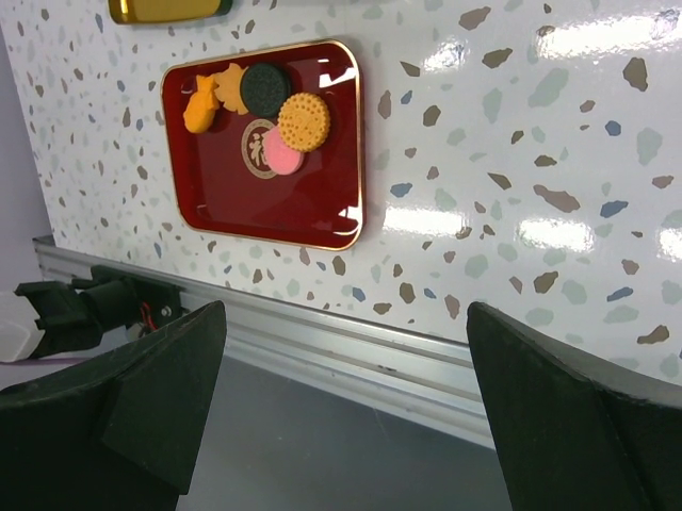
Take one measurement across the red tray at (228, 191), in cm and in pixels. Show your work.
Actual size ≈ 16.9 cm
Opposite edges: (256, 51), (283, 241)
Apparent size = √((283 - 256)² + (241 - 51)²) = 192 px
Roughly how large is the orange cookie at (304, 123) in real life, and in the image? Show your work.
Actual size ≈ 4.7 cm
Opposite edges: (304, 93), (304, 151)
Apparent size = 151 - 93 = 58 px
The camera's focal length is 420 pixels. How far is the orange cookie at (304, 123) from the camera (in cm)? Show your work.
Distance from the camera = focal length × actual size / apparent size = 420 × 4.7 / 58 = 34.0 cm
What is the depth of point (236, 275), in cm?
47.4
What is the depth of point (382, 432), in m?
0.415
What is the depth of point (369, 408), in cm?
41.6
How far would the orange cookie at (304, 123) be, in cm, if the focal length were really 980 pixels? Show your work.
Distance from the camera = focal length × actual size / apparent size = 980 × 4.7 / 58 = 79.4 cm
